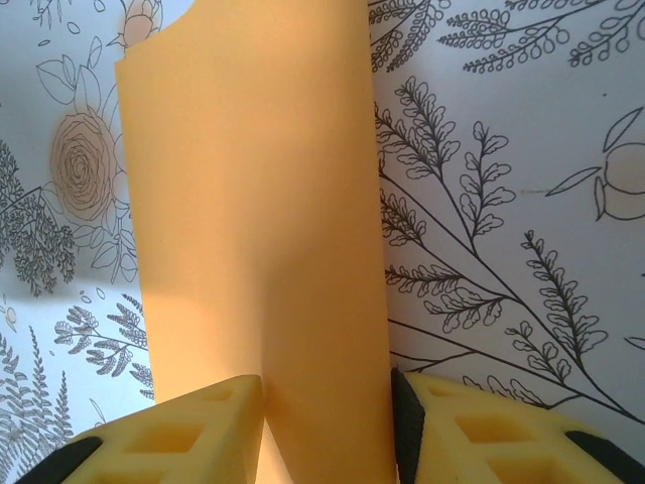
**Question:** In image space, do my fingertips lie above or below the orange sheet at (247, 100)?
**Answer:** Below

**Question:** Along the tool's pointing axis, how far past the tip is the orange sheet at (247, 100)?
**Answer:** 33 millimetres

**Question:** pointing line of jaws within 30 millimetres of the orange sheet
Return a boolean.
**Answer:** False

